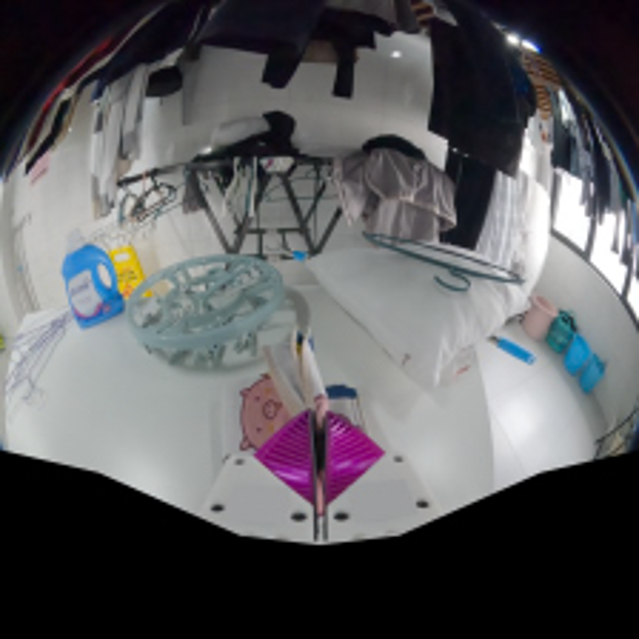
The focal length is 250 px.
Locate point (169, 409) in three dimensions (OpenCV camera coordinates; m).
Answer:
(-0.208, 0.126, 0.284)

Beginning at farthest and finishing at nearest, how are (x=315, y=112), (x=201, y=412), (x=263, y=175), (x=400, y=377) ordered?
(x=315, y=112)
(x=263, y=175)
(x=400, y=377)
(x=201, y=412)

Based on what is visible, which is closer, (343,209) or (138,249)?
(343,209)

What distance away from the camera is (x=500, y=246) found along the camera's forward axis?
50.05 inches

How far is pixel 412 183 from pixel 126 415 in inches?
44.12

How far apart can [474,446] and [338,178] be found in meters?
0.923

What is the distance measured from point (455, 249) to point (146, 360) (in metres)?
0.686

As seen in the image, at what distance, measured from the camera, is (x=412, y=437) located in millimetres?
287

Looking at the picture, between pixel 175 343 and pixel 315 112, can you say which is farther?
pixel 315 112

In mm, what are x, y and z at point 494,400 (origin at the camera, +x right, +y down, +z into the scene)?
(1147, 538, 1266)

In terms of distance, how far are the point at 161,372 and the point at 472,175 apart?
4.652ft

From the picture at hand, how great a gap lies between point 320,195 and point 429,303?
3.376ft

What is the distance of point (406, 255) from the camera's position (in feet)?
1.448

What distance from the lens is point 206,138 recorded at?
3.349 ft

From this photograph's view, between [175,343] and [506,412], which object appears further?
[506,412]

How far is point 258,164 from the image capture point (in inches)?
31.85

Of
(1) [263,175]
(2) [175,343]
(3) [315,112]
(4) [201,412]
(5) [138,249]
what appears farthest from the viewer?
(5) [138,249]

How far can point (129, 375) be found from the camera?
1.044 ft

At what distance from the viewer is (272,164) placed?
81.4cm

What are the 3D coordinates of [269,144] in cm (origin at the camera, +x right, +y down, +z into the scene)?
(-22.0, -76.4, 88.0)

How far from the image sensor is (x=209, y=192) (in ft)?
3.692

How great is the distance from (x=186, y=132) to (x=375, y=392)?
1.553 metres

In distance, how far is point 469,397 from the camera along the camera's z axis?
1.131 ft
